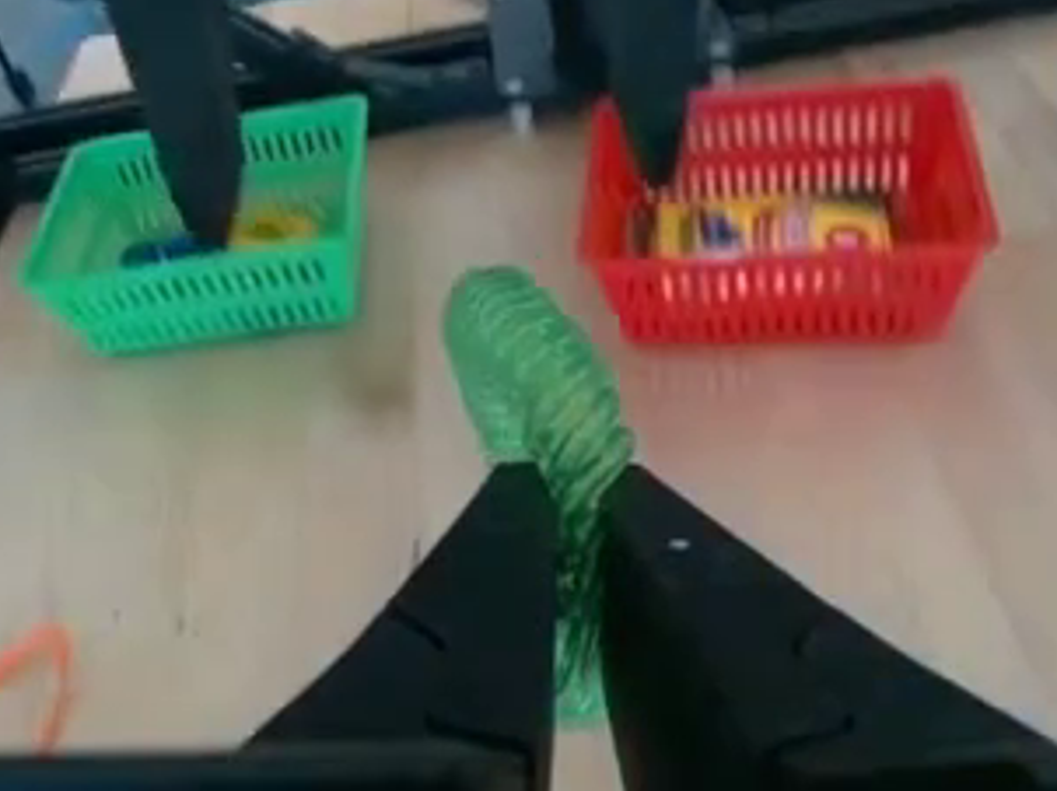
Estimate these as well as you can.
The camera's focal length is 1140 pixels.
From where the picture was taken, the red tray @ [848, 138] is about 500 millimeters away.
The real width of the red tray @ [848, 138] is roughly 155 millimeters.
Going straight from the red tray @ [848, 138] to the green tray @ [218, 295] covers 286 millimeters.
